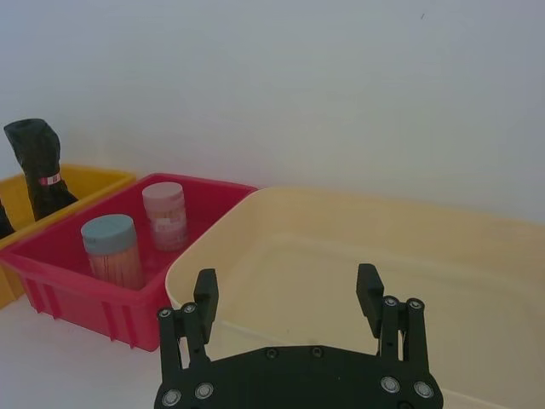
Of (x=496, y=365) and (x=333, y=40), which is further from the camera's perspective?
(x=333, y=40)

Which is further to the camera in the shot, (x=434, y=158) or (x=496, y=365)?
(x=434, y=158)

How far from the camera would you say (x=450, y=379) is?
272 mm

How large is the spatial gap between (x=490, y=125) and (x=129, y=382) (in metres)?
0.439

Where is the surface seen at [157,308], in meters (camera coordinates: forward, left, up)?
(0.280, 0.098, -0.088)

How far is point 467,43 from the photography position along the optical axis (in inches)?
13.49

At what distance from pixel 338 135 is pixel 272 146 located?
90mm

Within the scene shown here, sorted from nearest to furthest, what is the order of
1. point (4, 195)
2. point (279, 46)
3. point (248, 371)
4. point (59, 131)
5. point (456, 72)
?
point (248, 371)
point (456, 72)
point (279, 46)
point (4, 195)
point (59, 131)

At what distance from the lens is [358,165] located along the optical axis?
0.430 meters

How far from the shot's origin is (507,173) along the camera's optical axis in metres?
0.383

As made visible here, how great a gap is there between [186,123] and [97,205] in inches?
6.37

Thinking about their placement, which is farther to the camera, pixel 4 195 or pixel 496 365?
pixel 4 195

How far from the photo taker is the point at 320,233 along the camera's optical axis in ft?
1.474

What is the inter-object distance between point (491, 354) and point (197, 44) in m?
0.461

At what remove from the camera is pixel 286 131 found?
439mm

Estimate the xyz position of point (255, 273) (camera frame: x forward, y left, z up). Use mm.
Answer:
(401, 22, -82)

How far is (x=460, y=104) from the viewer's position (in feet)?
1.208

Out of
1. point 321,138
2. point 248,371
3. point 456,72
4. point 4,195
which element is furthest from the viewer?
point 4,195

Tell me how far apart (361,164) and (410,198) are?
0.076 metres

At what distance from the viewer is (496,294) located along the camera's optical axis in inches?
14.06

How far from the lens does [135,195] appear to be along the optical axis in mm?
467

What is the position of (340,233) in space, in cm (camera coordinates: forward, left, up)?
(44.0, -8.7, -3.8)

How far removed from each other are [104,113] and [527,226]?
1.886ft
